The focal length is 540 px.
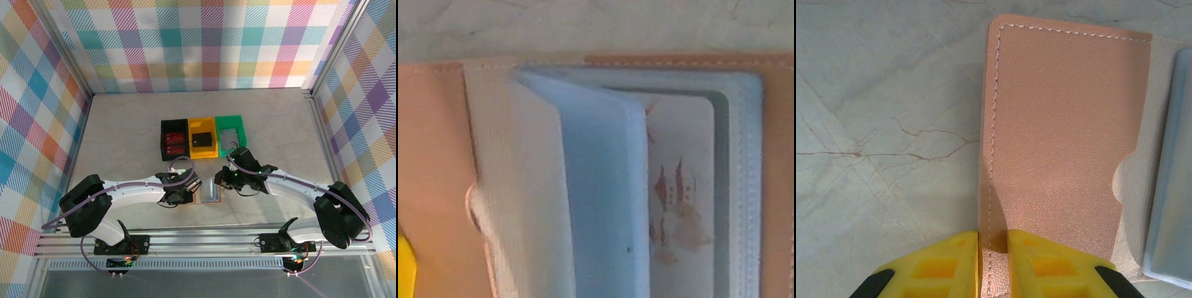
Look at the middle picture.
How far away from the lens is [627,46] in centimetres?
14.5

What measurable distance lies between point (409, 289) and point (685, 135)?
12.8 centimetres

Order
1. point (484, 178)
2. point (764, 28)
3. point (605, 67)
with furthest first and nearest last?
point (484, 178)
point (605, 67)
point (764, 28)

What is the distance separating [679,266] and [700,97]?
0.043m

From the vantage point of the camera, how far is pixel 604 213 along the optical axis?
13.0 centimetres

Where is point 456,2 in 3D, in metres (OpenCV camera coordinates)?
(-0.046, -0.049, 0.176)

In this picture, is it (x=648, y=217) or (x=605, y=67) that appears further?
(x=605, y=67)

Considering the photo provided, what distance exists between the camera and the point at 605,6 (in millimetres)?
146

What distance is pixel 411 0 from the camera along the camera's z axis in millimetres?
190

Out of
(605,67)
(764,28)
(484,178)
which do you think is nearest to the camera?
(764,28)

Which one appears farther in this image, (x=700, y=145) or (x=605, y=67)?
(x=605, y=67)

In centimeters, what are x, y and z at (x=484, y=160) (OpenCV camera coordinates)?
(-3.7, 0.4, 17.9)

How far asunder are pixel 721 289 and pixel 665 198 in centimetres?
2.6

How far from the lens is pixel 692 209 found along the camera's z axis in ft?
0.442

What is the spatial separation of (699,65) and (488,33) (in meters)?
0.072

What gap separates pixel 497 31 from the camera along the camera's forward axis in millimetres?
169

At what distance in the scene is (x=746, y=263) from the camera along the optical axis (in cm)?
13.5

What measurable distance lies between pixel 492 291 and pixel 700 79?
114 mm

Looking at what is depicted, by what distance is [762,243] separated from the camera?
0.442 ft

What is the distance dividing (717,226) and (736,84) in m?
0.034

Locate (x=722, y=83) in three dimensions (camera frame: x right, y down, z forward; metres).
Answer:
(0.027, -0.014, 0.124)

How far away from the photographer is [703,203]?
0.133 m

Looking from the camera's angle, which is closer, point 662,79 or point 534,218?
point 662,79
